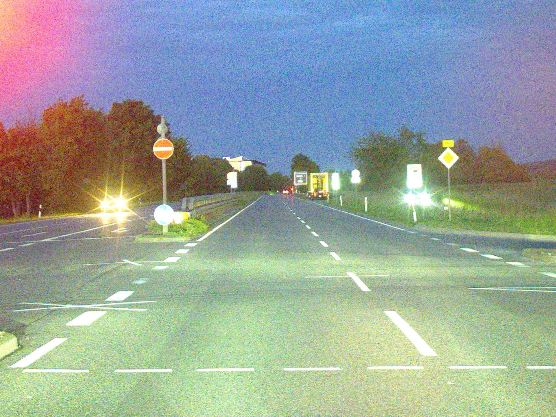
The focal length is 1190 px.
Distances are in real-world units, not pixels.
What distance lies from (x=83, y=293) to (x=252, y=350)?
680 centimetres

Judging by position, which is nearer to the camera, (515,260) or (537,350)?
(537,350)

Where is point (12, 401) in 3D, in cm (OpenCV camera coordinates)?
(-191, 138, 857)

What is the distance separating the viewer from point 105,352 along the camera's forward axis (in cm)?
1111

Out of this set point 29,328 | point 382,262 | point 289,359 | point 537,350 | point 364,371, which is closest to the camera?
point 364,371

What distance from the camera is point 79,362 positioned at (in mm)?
10452

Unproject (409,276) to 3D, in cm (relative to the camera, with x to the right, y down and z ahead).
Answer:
(232, 119, 2095)

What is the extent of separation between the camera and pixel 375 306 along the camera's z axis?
51.1 ft

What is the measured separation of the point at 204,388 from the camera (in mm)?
9101

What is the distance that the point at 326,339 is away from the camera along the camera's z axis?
12.1m

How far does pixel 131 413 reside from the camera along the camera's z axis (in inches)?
319

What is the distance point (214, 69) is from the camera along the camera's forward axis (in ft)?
115

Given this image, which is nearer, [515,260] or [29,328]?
[29,328]

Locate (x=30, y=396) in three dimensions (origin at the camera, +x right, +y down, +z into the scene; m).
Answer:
(-1.82, 1.37, 8.76)

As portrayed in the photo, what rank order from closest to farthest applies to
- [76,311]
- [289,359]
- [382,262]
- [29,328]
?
[289,359] → [29,328] → [76,311] → [382,262]

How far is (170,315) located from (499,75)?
33062 millimetres

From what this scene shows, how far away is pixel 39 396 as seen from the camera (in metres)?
8.74

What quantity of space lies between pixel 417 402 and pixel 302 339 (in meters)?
3.59

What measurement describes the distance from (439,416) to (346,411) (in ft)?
2.08

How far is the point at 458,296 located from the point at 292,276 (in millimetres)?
4387

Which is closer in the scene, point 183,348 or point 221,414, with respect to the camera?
point 221,414

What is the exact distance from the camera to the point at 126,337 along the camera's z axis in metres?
12.3

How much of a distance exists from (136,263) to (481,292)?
9082mm
